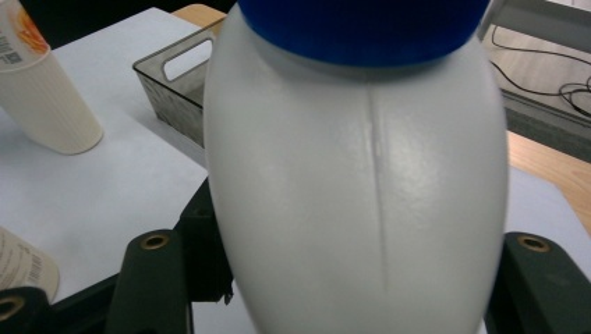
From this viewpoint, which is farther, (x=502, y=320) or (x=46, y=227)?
(x=46, y=227)

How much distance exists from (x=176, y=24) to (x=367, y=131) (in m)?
0.601

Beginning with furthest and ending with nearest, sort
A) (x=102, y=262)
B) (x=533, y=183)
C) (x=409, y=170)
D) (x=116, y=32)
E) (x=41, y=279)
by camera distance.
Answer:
(x=116, y=32), (x=533, y=183), (x=102, y=262), (x=41, y=279), (x=409, y=170)

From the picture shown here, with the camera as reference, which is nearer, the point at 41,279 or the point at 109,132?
the point at 41,279

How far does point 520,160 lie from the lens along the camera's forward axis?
1.258ft

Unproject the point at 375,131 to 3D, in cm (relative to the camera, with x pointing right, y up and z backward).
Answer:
(1.6, 0.7, -6.1)

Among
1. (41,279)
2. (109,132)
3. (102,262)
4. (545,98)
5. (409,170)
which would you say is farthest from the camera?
(545,98)

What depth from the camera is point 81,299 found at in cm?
6.7

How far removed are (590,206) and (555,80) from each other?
5.362ft

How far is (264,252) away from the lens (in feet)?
0.201

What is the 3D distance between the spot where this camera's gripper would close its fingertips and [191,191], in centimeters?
24.4

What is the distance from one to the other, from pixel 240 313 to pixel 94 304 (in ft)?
0.667

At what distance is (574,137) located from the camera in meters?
1.289

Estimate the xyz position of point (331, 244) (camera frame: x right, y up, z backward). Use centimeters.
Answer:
(0.7, -1.5, -5.8)

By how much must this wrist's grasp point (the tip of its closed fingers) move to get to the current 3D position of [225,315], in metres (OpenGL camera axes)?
(-0.066, -0.116, -0.137)

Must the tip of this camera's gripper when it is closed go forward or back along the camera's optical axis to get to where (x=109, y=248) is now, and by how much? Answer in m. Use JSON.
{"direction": "forward", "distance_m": 0.171}

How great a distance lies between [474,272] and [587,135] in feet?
5.712

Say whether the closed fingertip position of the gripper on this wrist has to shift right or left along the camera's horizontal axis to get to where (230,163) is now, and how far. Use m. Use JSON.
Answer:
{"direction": "left", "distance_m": 0.023}

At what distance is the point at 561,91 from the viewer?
4.861ft

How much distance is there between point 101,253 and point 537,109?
5.747 feet

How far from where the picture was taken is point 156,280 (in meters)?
0.060

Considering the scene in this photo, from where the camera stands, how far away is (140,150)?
359 mm

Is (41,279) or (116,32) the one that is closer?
(41,279)

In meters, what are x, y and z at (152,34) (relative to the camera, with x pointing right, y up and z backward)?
(-0.250, 0.233, -0.529)

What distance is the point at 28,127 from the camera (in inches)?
12.86

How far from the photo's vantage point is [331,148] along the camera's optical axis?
0.201ft
